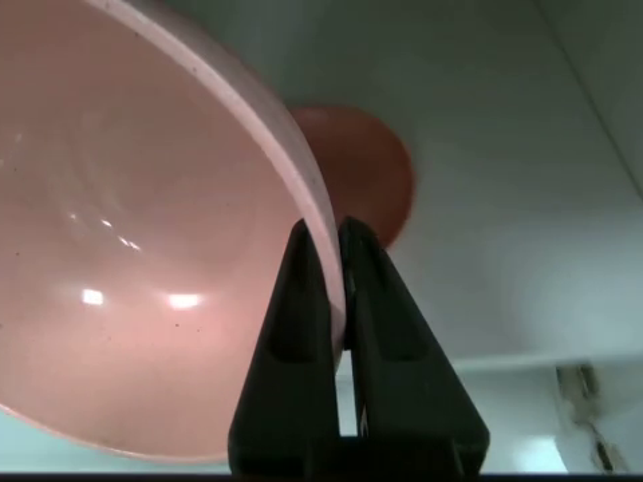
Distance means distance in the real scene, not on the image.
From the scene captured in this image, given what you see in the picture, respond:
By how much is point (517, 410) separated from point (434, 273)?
11.08 inches

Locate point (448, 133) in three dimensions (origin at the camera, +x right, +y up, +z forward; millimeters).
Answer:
(83, 71, 293)

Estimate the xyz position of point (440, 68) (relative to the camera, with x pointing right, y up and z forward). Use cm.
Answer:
(8.7, 12.7, 32.6)

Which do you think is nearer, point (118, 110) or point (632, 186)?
point (118, 110)

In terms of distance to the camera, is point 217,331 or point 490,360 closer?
point 217,331

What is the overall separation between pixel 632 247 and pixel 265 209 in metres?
0.200

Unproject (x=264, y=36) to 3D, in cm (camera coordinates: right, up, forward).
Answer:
(-5.2, 18.4, 38.8)

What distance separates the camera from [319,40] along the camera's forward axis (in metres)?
0.370

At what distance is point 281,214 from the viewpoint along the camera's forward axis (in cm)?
12.8

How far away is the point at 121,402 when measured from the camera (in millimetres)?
143

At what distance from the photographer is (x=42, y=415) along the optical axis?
13.5 centimetres

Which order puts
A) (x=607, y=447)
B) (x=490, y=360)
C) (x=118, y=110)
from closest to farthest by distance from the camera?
(x=118, y=110) → (x=490, y=360) → (x=607, y=447)

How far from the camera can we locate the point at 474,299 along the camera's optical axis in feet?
0.762

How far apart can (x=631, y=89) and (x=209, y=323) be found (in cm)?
25.5

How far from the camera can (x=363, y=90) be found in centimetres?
33.2

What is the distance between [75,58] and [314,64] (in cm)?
26.8

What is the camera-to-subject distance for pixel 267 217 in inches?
5.17

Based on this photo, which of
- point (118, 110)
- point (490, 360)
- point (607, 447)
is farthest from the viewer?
point (607, 447)

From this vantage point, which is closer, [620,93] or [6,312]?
[6,312]

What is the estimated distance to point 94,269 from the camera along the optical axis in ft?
0.506

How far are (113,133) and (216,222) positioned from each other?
43mm

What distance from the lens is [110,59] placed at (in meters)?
0.114

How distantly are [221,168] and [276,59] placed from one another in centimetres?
27.4
